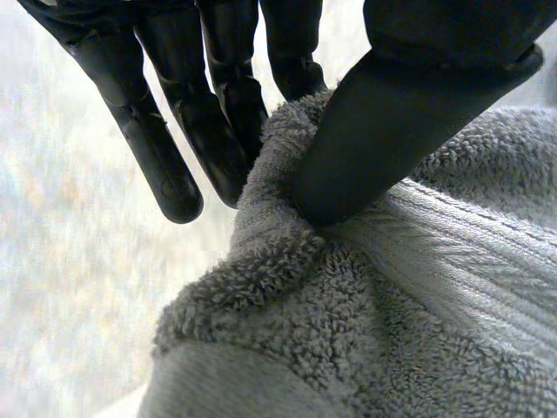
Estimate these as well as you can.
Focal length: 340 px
Q1. I'm wondering how far the point at [84, 267] is from the point at [69, 220]. [metres] Reply in plain English.
A1. distance from the point at [69, 220] to the point at [84, 267] is roughly 0.092 meters

Q2. What's the 3D distance the point at [42, 286] to the point at [65, 117]? [metres] Reply in plain English.
A2. The distance of the point at [42, 286] from the point at [65, 117] is about 0.310 meters.

Q3. If I'm looking through this camera, how far away is the point at [42, 286]? [metres] Reply in plain English.
A3. The point at [42, 286] is at a depth of 0.613 meters.

